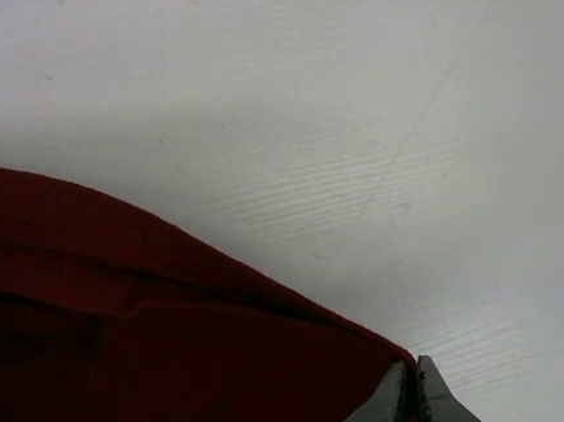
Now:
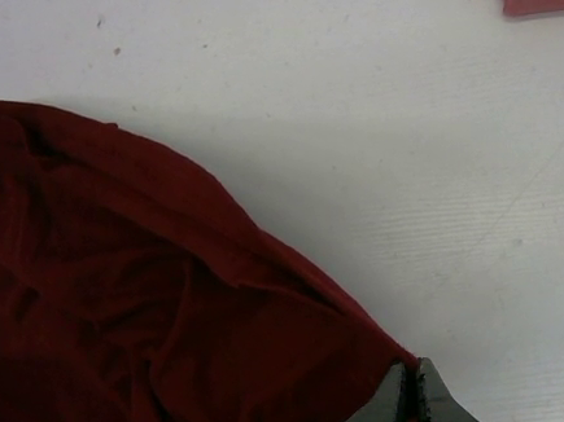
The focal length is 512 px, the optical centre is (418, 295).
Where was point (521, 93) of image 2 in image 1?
[384, 27]
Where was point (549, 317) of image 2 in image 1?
[453, 287]
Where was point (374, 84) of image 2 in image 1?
[194, 26]
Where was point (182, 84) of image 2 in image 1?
out of view
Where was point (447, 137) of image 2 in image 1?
[303, 89]
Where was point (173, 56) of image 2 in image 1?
out of view
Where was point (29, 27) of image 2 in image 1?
out of view
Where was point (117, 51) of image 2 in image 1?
out of view
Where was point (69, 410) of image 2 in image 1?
out of view
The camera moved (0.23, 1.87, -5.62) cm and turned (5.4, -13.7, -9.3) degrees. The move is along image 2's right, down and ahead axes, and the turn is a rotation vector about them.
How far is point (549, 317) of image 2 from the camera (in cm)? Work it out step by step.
In image 1: (453, 287)
Lens distortion: small
Without the rotation = (453, 287) rotated by (-5.4, 13.7, 9.3) degrees = (577, 352)
Parallax in y = 352 − 317 = 35 px
Pixels from centre = 352 − 295 = 57 px
Depth = (focal length × move down − pixels from centre × move ahead) ÷ parallax = (512 × 1.87 − 57 × (-5.62)) ÷ 35 = (957.44 − (-320.34)) ÷ 35 = 1277.78 ÷ 35 = 36.5 cm
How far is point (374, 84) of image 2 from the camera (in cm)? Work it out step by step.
In image 1: (194, 26)
Lens distortion: small
Without the rotation = (194, 26) rotated by (-5.4, 13.7, 9.3) degrees = (371, 79)
Parallax in y = 79 − 84 = -5 px, too small to triangulate
Estimated depth ≈ 37.6 cm
